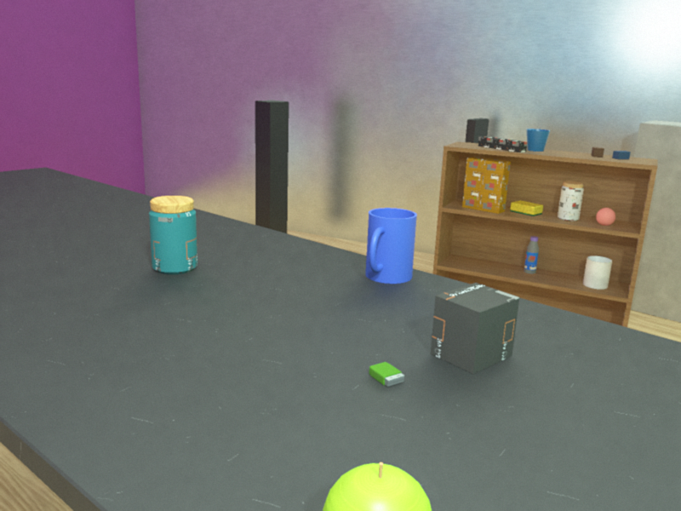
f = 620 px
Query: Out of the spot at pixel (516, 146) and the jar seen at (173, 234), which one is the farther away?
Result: the spot at pixel (516, 146)
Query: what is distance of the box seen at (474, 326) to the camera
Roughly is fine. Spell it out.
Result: six hundred sixty-four millimetres
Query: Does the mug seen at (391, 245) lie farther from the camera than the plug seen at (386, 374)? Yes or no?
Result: yes
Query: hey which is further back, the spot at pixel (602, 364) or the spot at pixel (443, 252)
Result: the spot at pixel (443, 252)
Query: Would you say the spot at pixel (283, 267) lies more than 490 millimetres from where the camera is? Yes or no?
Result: yes
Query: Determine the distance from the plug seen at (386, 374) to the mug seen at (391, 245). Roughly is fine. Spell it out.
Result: three hundred twenty-one millimetres
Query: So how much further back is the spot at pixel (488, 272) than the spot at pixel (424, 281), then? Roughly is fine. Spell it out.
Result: one thousand five hundred fifty-one millimetres
